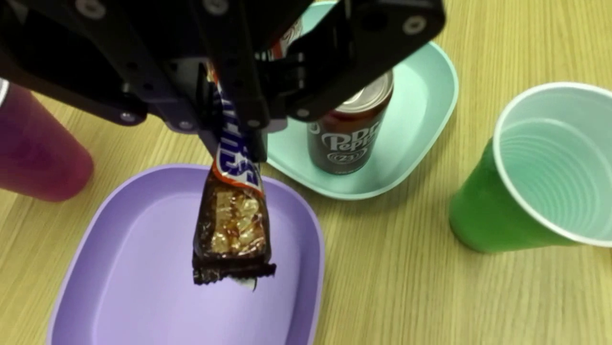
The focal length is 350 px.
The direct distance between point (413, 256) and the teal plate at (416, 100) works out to 6 inches.
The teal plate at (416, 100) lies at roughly 13 inches from the camera.
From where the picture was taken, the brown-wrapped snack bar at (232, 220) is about 6 inches away.
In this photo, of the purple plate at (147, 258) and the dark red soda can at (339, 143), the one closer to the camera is the dark red soda can.
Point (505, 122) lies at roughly 8 inches from the camera.
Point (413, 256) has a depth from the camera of 11 inches.
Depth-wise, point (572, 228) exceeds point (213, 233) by 3 inches.
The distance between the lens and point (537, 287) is 11 inches.
